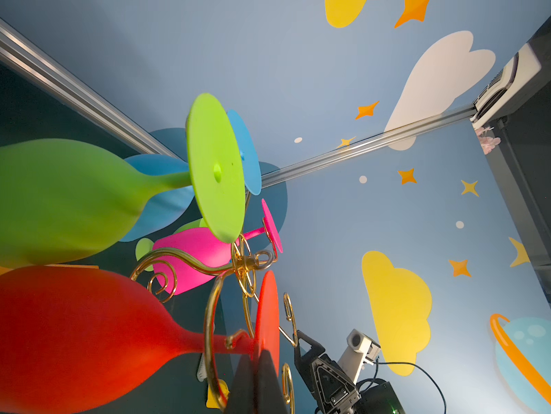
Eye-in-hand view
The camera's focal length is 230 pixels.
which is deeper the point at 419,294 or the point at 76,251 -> point at 419,294
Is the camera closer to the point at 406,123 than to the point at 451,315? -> No
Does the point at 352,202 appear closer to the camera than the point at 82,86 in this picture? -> No
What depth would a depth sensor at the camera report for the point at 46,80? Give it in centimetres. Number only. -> 32.5
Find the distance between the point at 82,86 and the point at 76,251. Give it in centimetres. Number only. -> 37.5
